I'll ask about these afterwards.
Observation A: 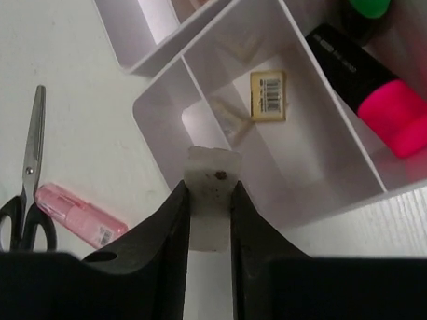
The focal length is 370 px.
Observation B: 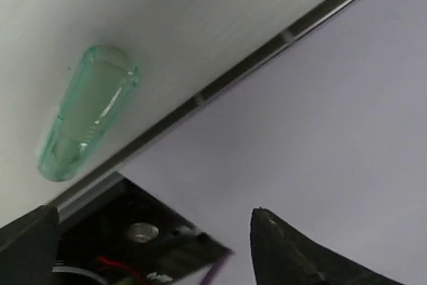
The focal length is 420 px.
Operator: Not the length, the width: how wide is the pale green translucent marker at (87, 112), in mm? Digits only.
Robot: 26
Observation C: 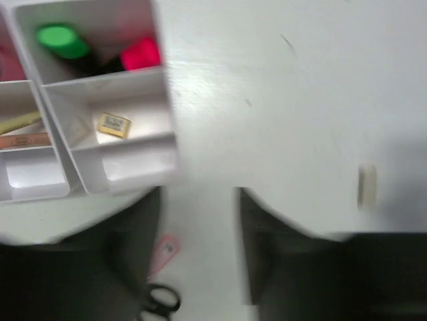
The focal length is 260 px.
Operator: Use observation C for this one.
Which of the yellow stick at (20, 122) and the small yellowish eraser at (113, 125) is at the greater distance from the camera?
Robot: small yellowish eraser
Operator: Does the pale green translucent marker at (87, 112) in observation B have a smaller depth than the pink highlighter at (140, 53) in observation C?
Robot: yes
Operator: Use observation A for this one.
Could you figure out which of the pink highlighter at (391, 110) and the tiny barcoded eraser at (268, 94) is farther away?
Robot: tiny barcoded eraser
